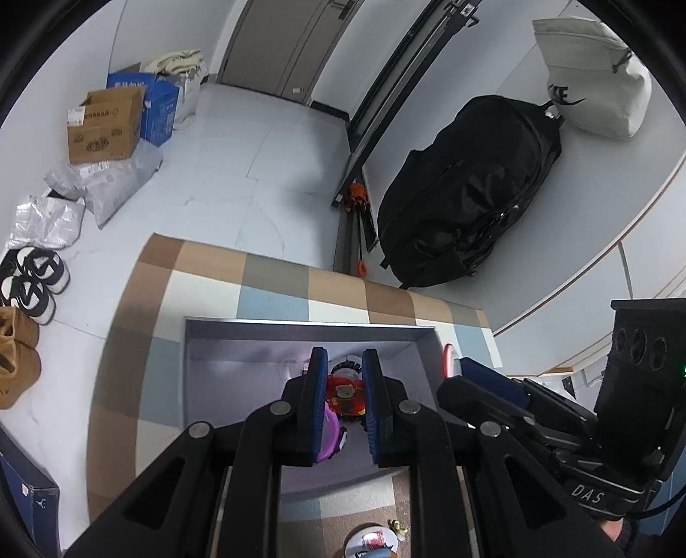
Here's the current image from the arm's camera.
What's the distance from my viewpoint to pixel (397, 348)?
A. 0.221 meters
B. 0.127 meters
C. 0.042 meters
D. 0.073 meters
A
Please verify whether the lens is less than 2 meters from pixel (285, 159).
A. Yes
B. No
A
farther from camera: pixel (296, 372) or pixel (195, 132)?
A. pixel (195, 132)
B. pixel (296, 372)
A
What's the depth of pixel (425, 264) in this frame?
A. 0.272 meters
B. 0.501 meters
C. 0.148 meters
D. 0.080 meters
B
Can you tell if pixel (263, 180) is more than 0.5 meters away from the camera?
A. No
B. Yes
B
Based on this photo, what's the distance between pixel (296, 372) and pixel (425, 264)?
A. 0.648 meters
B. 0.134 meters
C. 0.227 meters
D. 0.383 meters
D
